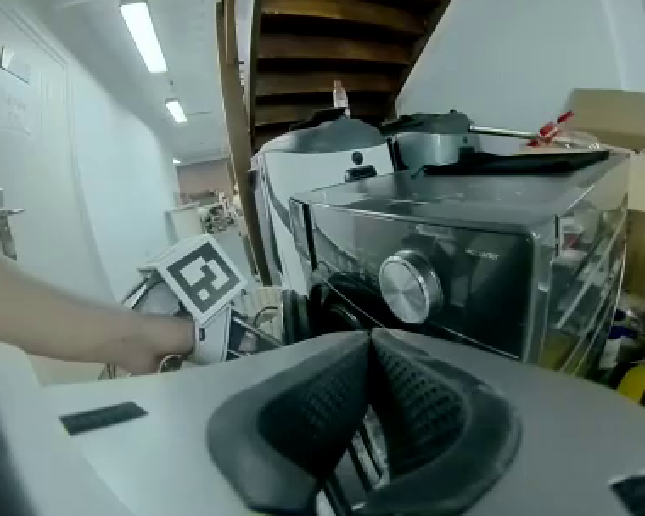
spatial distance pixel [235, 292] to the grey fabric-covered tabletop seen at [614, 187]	not visible
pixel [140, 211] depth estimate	2.9 m
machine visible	yes
